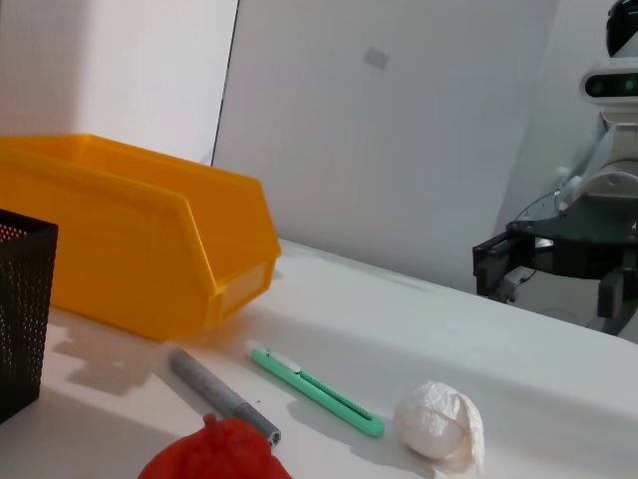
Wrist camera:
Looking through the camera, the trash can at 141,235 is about 436 millimetres away.
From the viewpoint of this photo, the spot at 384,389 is 469 millimetres away.
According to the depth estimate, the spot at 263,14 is 811 millimetres from the camera.
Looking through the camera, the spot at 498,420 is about 461 millimetres away.
